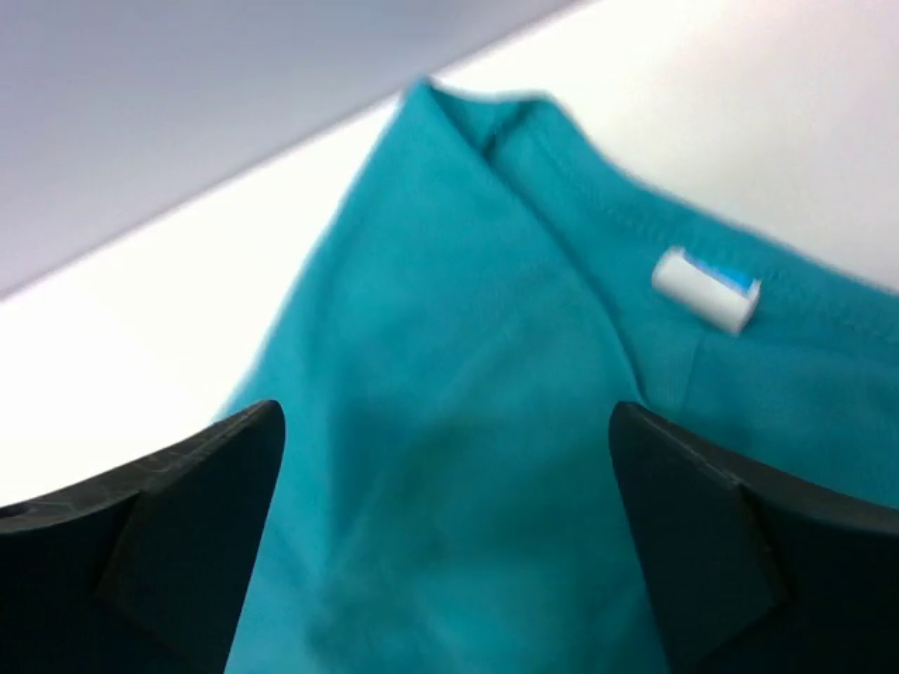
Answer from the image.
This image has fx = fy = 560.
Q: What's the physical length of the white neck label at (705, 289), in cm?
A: About 2.7 cm.
